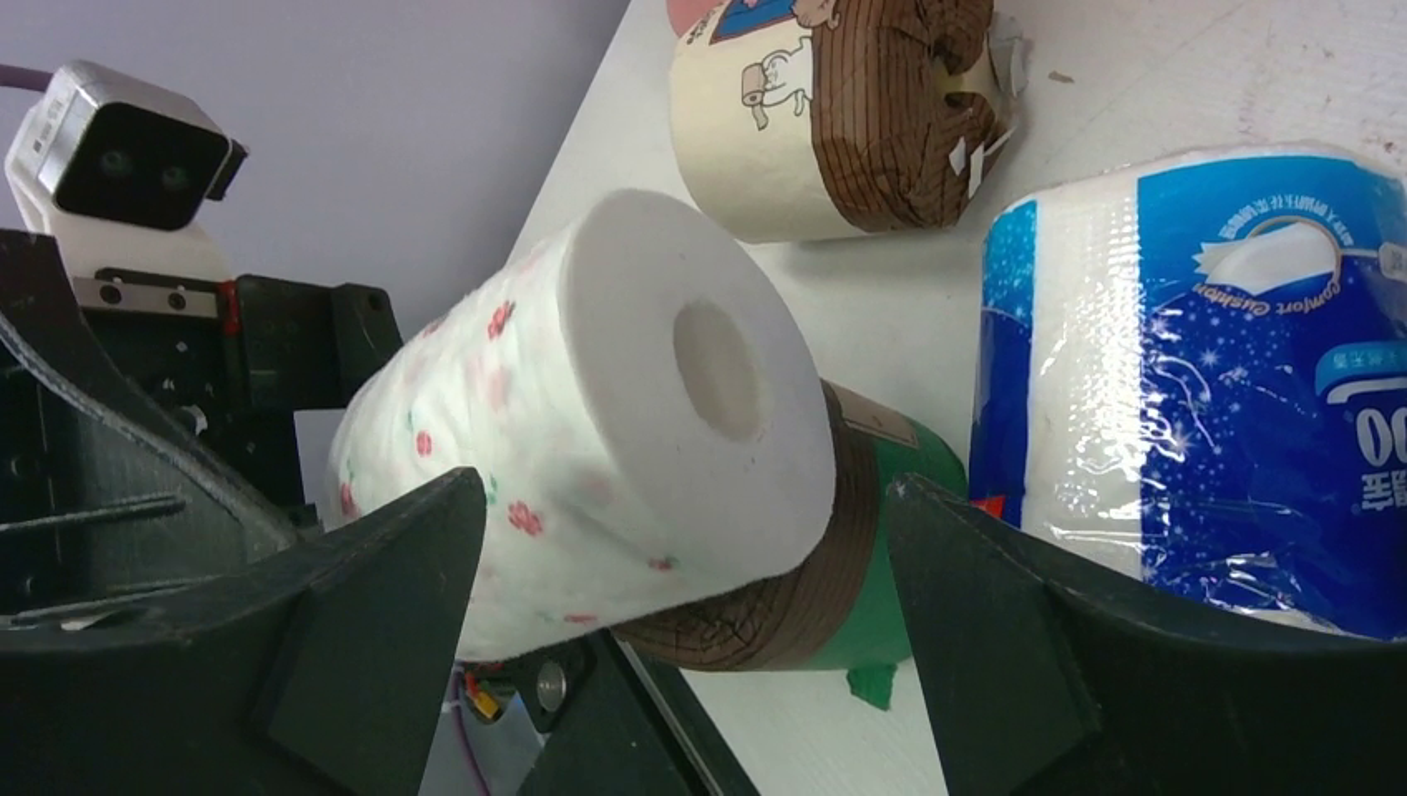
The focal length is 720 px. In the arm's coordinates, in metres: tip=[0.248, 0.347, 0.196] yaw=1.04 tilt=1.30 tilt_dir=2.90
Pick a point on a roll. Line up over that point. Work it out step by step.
Roll: pixel (608, 382)
Going straight down, the gripper lands at: (683, 485)
Error right in the picture: about -0.004 m
Error up in the picture: about 0.019 m
Picture right, in the arm's axes = (cos(yaw), sin(yaw)) = (cos(1.04), sin(1.04)) = (0.506, 0.862)
Picture up, in the arm's axes = (-sin(yaw), cos(yaw)) = (-0.862, 0.506)
Move = error right * picture right + error up * picture up = -0.004 * (0.506, 0.862) + 0.019 * (-0.862, 0.506) = (-0.018, 0.006) m
New position = tip + move = (0.248, 0.347) + (-0.018, 0.006) = (0.230, 0.353) m
Distance to move = sqrt((-0.018)^2 + 0.006^2) = 0.019 m
Lined up before the move (within 0.02 m)? 0.019 < 0.02, so yes
